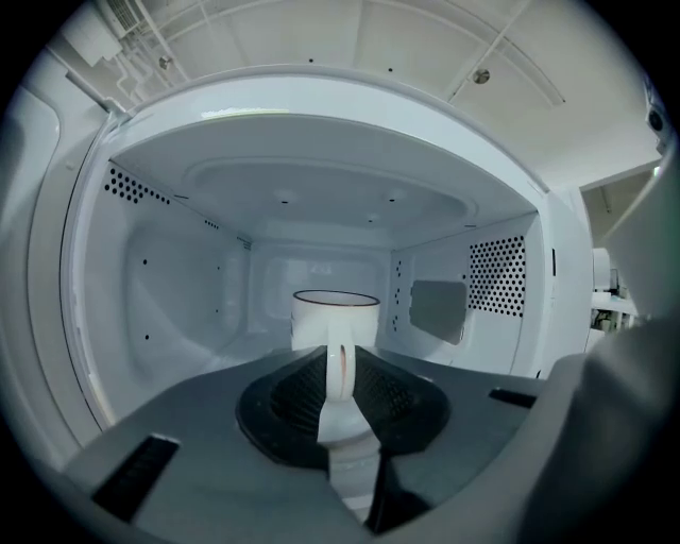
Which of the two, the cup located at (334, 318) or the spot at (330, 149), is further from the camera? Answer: the cup located at (334, 318)
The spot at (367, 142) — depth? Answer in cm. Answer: about 5.7 centimetres
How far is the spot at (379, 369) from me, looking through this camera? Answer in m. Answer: about 0.073 metres
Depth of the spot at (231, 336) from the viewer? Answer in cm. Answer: about 21.8 centimetres
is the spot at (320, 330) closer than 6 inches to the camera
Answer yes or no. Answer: yes
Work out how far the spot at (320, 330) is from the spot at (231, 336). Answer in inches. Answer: about 7.9 inches
